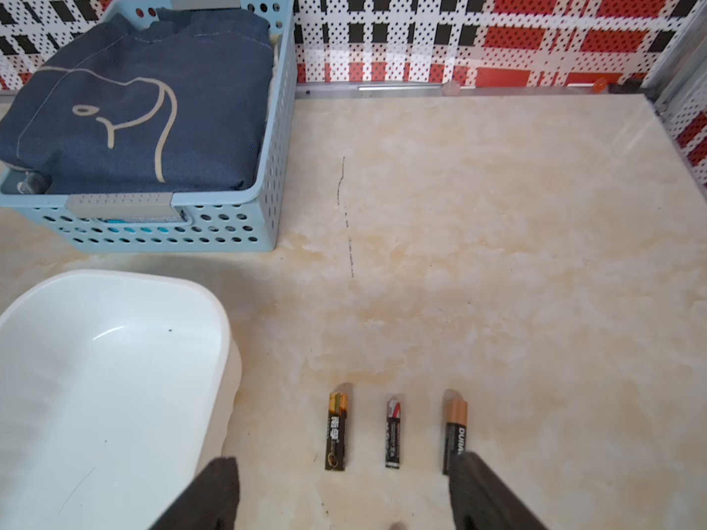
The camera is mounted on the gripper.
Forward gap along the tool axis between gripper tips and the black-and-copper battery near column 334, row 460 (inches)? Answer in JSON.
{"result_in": 3.7}
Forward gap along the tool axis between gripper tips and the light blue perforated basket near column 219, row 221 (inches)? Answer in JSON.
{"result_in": 8.3}
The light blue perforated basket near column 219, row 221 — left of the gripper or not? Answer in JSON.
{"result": true}
